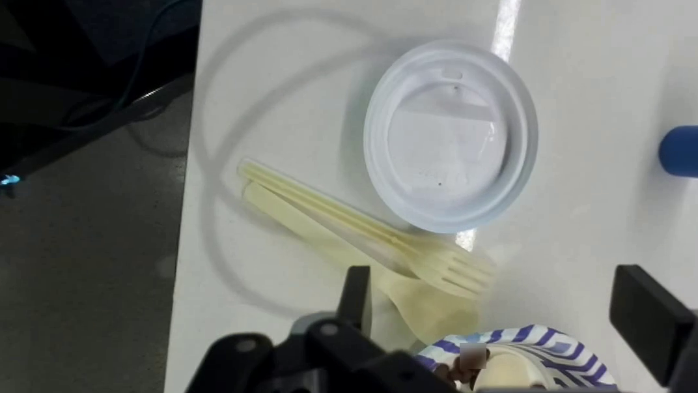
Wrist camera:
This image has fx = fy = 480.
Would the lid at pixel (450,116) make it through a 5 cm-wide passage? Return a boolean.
false
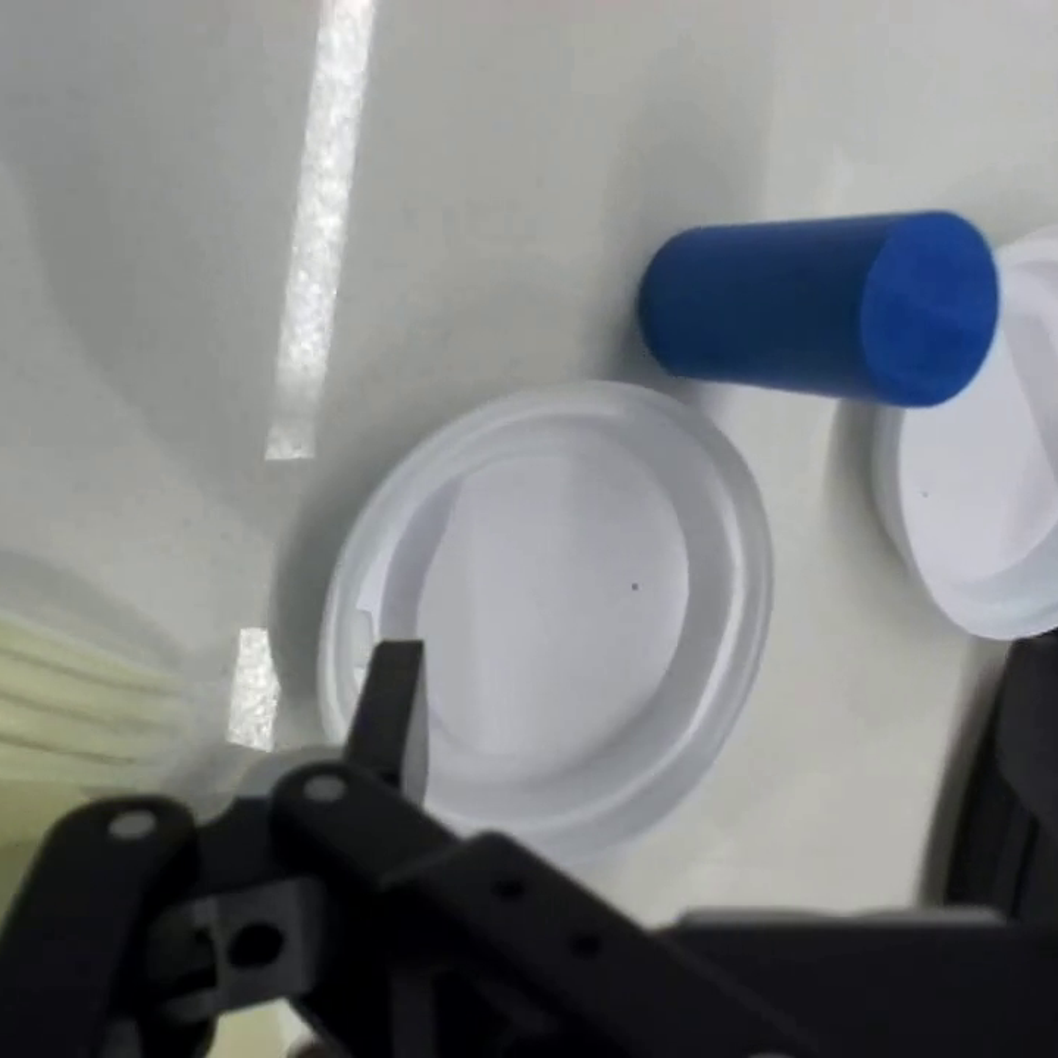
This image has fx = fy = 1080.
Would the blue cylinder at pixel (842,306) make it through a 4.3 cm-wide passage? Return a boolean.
true
